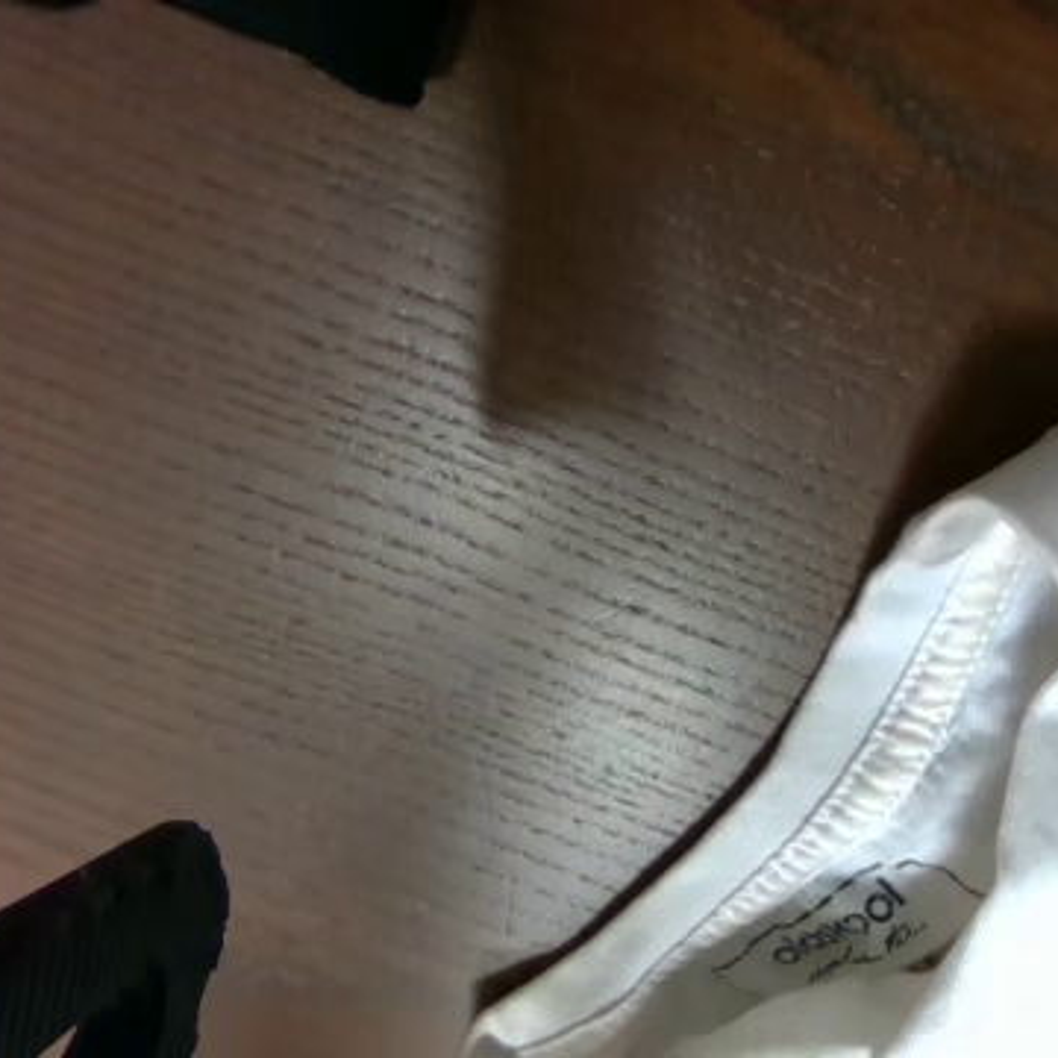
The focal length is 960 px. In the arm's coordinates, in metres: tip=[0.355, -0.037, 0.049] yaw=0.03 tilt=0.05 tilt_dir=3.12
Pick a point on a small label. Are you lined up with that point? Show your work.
Small label: at (883, 921)
Going straight down, the gripper lands at: (684, 578)
Gap right in the image ≈ 0.036 m
Gap up in the image ≈ -0.066 m
Image right, in the arm's axes = (cos(yaw), sin(yaw)) = (cos(0.03), sin(0.03)) = (1.000, 0.030)
Image up, in the arm's axes = (-sin(yaw), cos(yaw)) = (-0.030, 1.000)
Move = gap right × image right + gap up × image up = 0.036 × (1.000, 0.030) + (-0.066) × (-0.030, 1.000) = (0.038, -0.065) m
Goal = tip + move = (0.355, -0.037) + (0.038, -0.065) = (0.393, -0.102) m
Distance to move = √(0.038² + (-0.065)²) = 0.075 m
Lined up (within 0.02 m)? 0.075 ≥ 0.02, so no
